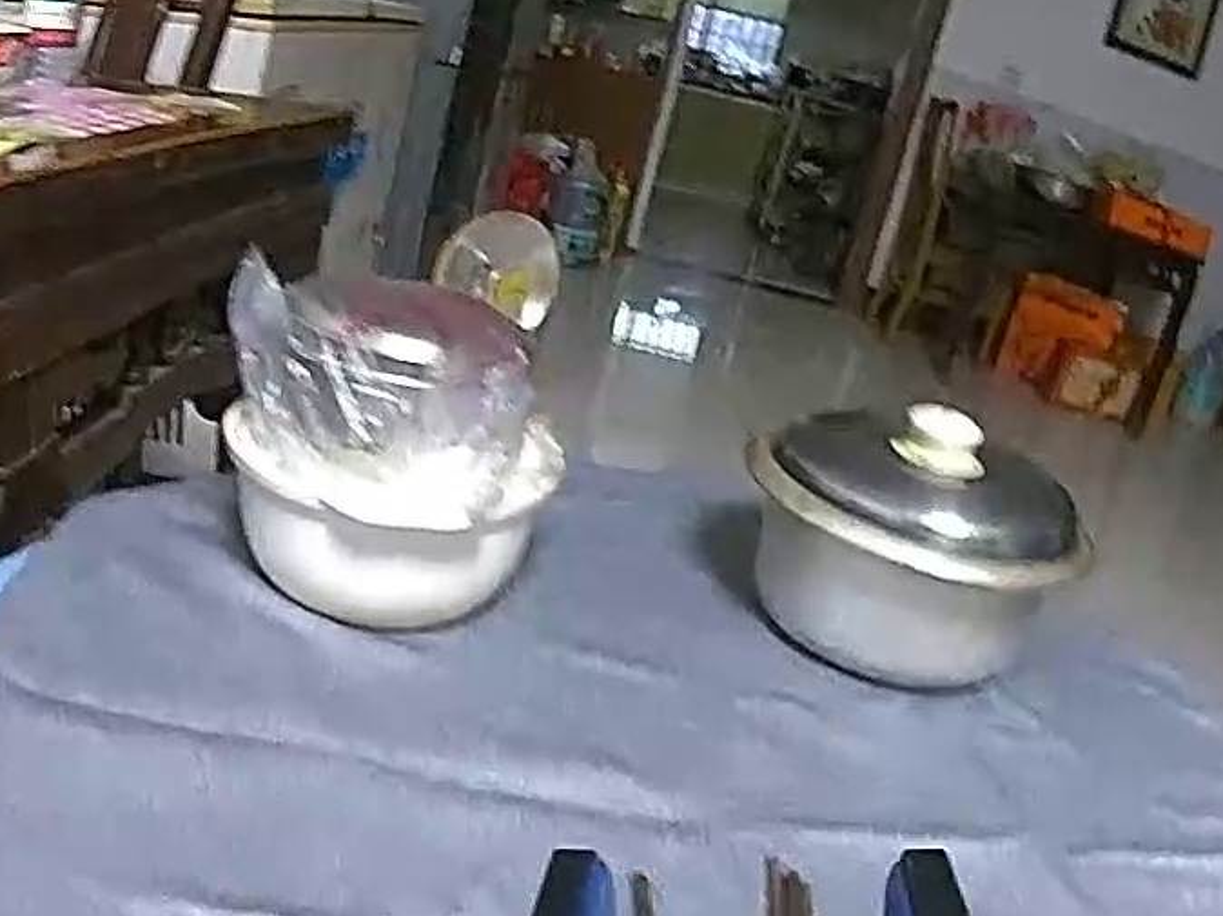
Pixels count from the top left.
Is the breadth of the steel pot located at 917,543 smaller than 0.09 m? Nope
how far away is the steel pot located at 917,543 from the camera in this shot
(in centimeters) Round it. The depth is 59 cm.
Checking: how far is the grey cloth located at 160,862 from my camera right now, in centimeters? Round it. It's roughly 37 cm from the lens.
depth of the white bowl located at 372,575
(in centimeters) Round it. It's 52 cm away.
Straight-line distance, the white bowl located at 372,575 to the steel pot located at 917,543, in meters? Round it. Around 0.28 m.
